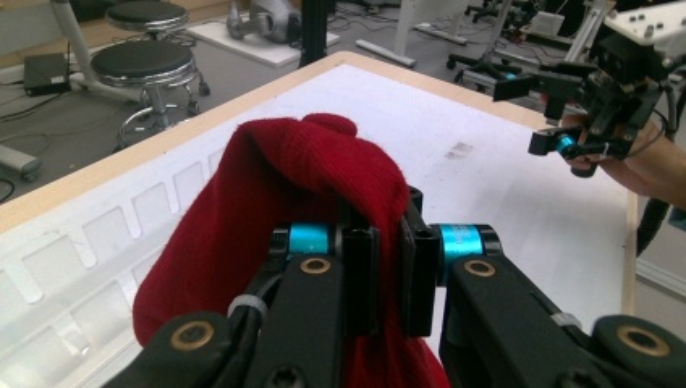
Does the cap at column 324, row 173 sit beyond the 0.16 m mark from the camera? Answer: nope
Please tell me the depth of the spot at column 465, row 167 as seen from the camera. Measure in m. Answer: 0.461 m
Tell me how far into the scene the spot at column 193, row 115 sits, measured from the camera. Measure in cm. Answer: 161.6 cm
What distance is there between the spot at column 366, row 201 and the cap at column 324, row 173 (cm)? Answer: 1.3 cm
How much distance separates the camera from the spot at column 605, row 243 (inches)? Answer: 14.9 in
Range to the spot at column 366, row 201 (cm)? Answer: 8.7 cm
